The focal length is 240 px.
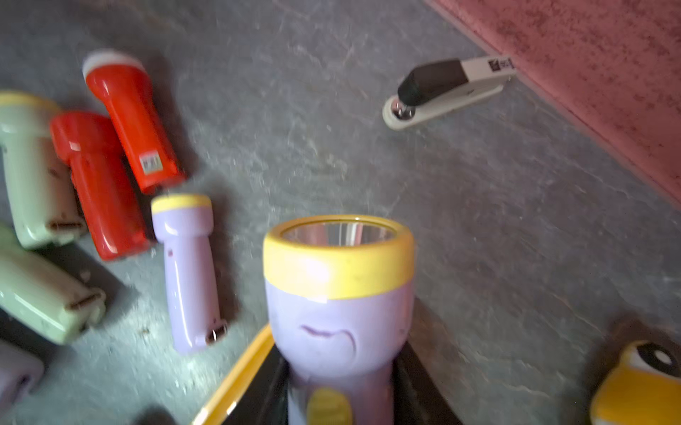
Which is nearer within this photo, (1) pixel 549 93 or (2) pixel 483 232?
(2) pixel 483 232

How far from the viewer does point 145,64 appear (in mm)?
258

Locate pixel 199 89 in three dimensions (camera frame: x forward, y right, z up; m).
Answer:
(0.260, -0.149, 0.121)

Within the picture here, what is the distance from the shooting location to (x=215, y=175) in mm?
247

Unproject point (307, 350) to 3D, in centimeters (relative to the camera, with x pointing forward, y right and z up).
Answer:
(6.2, -0.8, -3.5)

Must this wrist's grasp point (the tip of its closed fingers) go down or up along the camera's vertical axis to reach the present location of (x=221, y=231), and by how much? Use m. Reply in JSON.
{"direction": "up", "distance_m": 0.029}

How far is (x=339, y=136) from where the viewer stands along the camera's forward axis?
0.27 metres

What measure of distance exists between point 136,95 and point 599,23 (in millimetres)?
463

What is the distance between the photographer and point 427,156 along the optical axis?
276mm

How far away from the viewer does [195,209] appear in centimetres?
20.2

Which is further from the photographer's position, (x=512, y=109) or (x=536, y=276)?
(x=512, y=109)

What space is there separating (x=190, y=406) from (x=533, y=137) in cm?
45.5

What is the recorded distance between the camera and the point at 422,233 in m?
0.26

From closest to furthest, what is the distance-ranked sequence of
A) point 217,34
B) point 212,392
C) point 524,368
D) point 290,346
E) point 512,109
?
1. point 290,346
2. point 212,392
3. point 524,368
4. point 217,34
5. point 512,109

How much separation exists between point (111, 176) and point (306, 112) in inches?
7.40

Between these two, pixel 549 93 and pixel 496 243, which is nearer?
pixel 496 243

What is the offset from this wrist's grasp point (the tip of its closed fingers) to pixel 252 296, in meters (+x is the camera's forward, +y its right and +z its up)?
(0.137, -0.082, -0.030)

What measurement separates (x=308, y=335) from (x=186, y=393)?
0.23 m

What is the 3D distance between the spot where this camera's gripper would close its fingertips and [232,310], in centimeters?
17.2

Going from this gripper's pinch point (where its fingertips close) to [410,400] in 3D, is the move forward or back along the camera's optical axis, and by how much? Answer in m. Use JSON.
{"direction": "back", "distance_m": 0.027}

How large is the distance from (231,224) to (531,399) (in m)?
0.35

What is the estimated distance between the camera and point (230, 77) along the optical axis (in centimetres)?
26.6

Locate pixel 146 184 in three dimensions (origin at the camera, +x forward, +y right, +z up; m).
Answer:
(0.212, -0.168, 0.020)

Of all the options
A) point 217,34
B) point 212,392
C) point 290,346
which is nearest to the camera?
point 290,346

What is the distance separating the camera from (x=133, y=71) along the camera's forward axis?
8.51 inches

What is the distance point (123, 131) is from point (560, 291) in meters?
0.47

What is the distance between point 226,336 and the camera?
0.737ft
